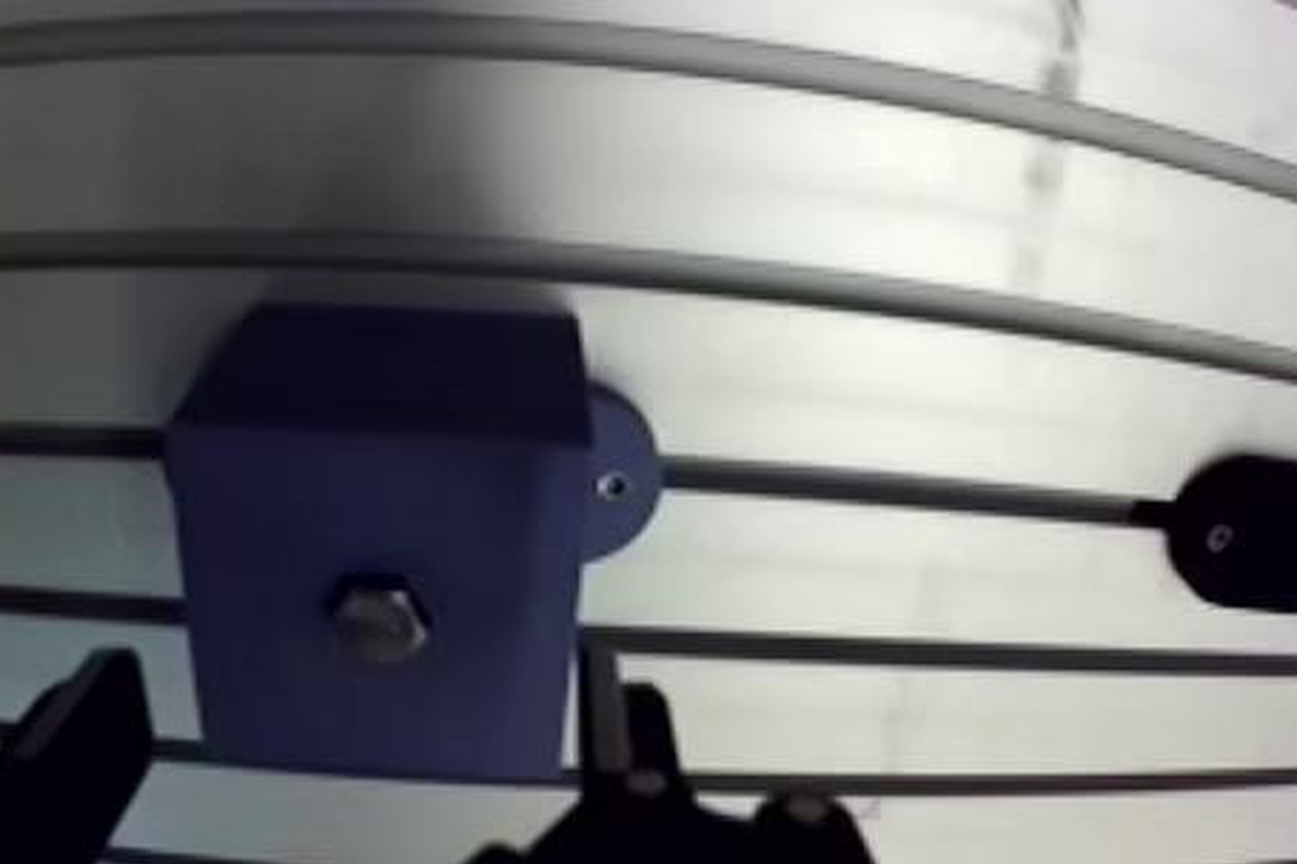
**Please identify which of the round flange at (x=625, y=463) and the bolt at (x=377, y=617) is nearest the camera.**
Looks like the bolt.

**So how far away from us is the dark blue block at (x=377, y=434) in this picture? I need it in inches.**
Close to 7.2 inches.

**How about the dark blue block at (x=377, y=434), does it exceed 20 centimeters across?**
no

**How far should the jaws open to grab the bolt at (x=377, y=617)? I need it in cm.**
Something like 1.7 centimeters.

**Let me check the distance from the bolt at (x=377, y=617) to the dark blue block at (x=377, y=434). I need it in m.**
Around 0.034 meters, point to point.

